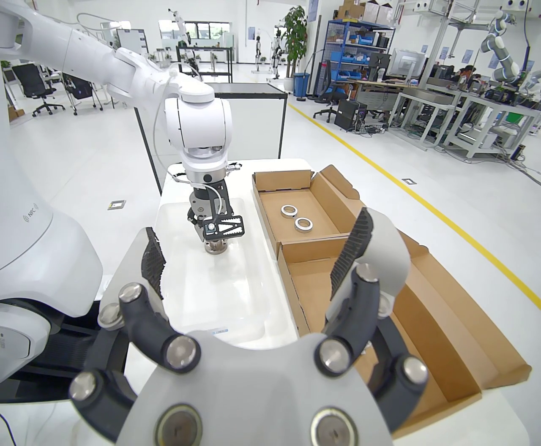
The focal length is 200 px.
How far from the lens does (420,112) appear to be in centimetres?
374.9

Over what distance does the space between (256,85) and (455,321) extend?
1.34 metres

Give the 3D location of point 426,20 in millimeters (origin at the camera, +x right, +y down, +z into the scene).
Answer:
(3225, -3750, 3474)

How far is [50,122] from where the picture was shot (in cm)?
323.9

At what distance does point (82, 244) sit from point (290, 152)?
262.7 centimetres

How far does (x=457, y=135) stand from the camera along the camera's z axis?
3091mm

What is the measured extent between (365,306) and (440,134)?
4.46m

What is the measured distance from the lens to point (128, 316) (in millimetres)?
68

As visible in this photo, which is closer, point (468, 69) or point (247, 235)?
point (247, 235)

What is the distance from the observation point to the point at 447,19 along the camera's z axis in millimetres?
2871

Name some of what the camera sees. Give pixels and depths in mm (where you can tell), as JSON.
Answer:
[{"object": "flat silver metal ring", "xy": [288, 210]}, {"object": "shallow glossy white tray", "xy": [253, 295], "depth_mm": 417}]

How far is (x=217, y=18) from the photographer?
4.63 m

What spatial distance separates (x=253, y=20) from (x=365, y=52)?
2819 millimetres

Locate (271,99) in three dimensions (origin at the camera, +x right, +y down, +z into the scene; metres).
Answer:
(0.056, -0.592, 1.036)

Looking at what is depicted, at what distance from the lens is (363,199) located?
6.407 ft

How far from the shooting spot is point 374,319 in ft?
0.22

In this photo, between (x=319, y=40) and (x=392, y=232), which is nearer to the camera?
(x=392, y=232)

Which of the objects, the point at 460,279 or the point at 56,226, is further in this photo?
the point at 460,279
